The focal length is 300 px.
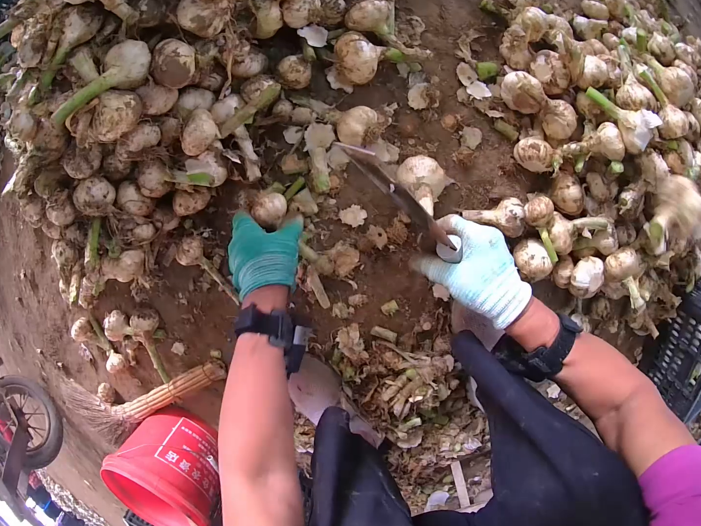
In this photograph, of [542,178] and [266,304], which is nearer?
[266,304]

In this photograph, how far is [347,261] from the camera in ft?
1.282

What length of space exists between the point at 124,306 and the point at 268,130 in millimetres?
436

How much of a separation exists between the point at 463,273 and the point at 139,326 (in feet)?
1.659

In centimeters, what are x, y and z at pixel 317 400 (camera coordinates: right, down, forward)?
(-5.1, 20.9, 42.4)

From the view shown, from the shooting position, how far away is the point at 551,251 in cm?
32.9

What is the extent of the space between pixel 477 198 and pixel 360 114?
0.190 m

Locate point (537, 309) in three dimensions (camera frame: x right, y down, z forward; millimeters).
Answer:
(168, 41, 230)

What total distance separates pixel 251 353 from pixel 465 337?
0.725ft

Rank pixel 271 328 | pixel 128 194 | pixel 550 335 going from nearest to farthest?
pixel 550 335, pixel 271 328, pixel 128 194

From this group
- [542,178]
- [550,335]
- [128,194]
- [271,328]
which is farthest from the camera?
[542,178]

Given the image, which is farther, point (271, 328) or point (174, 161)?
point (174, 161)

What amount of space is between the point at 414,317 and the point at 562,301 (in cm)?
25.8

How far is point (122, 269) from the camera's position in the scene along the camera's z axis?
32.5 cm

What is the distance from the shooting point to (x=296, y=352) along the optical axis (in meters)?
0.327

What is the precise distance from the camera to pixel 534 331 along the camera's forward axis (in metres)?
0.224

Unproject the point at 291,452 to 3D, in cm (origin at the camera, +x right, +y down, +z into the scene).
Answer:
(-5.8, 18.2, 24.6)

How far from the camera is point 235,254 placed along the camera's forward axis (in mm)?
308

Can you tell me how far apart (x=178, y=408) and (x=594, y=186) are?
0.858 meters

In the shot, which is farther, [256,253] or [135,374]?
[135,374]

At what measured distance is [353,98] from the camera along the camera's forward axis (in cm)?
33.6

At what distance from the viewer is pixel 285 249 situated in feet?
1.025

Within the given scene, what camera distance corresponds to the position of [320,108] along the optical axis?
12.92 inches
